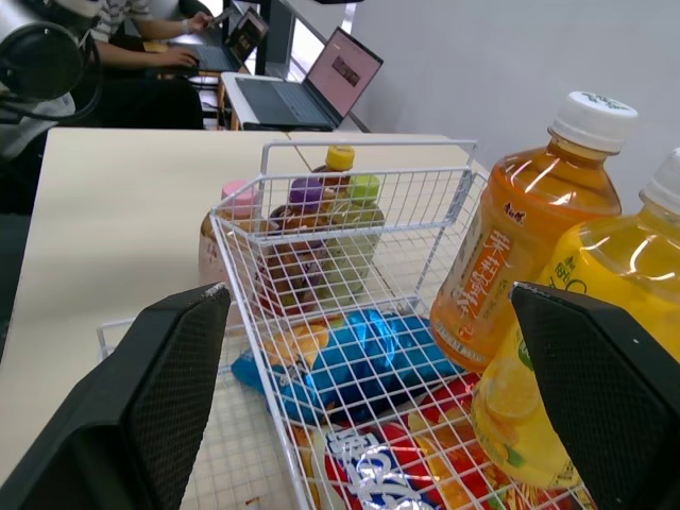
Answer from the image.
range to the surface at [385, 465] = 0.26 m
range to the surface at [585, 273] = 0.15 m
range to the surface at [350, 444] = 0.27 m
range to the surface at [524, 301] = 0.10 m
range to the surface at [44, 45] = 0.32 m
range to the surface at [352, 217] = 0.41 m
